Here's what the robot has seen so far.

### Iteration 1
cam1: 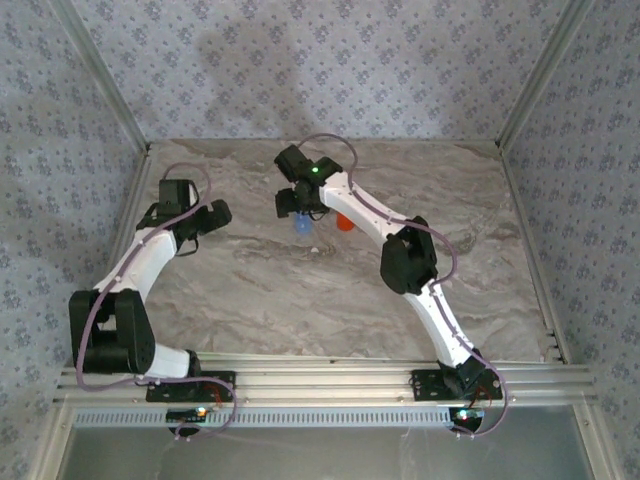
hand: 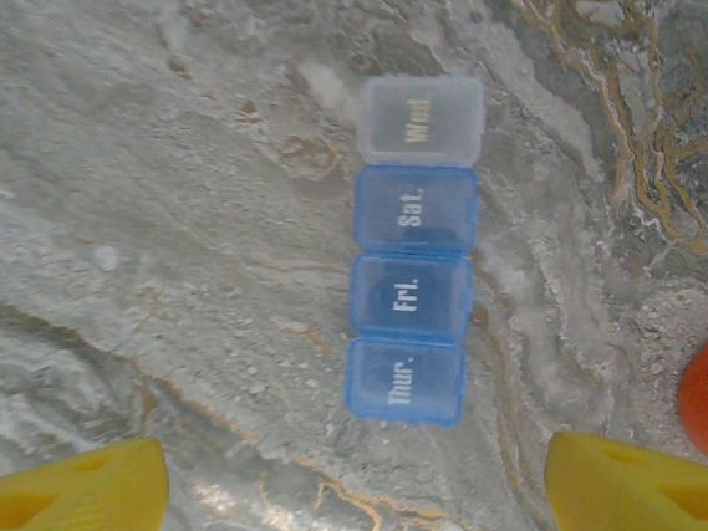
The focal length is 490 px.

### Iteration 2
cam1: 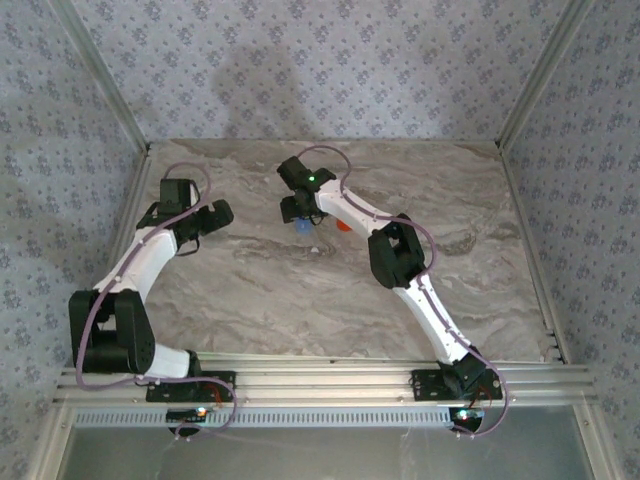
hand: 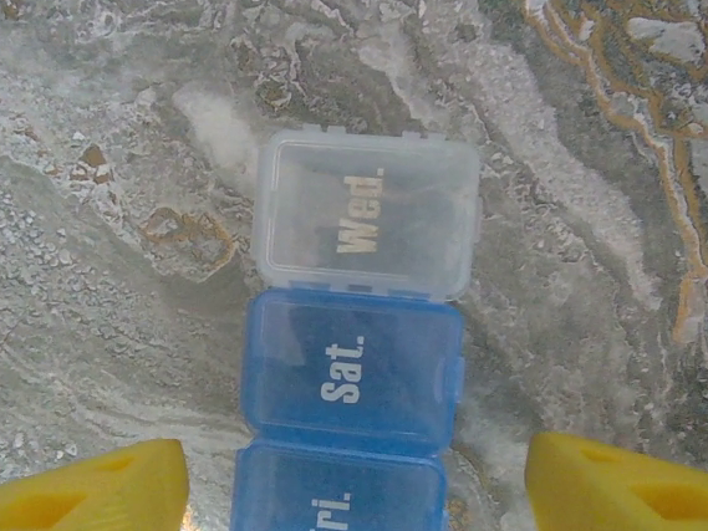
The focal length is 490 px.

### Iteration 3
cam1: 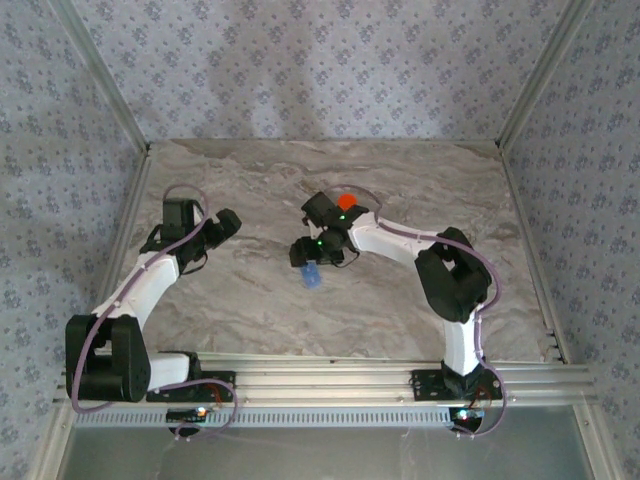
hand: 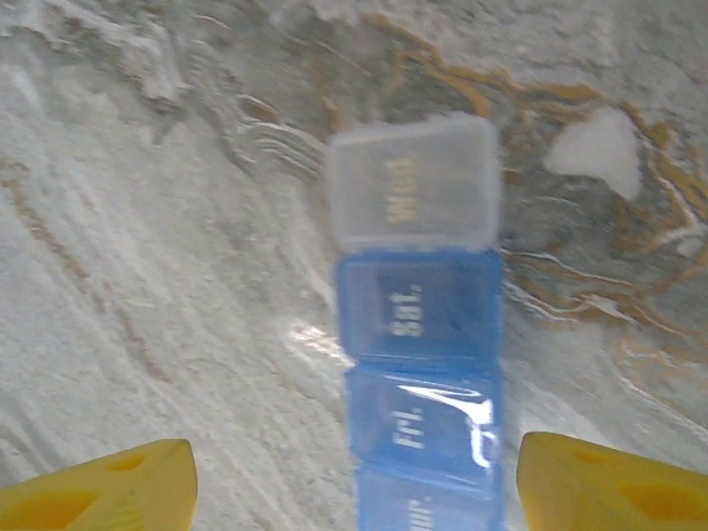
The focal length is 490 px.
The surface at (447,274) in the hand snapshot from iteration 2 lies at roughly 8.8cm from the camera.
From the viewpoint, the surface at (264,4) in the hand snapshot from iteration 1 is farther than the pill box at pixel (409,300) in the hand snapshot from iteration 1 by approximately 2.7cm.
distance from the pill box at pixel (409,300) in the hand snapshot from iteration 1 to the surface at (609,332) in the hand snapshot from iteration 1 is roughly 7.6cm
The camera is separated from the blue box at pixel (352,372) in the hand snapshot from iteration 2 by 8.8cm.
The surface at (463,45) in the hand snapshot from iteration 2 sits 10.8cm from the camera.
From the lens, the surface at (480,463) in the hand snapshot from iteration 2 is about 11.1cm away.
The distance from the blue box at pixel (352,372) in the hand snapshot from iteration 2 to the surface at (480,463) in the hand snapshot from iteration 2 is 4.6cm.
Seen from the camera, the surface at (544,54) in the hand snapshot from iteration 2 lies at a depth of 10.6cm.
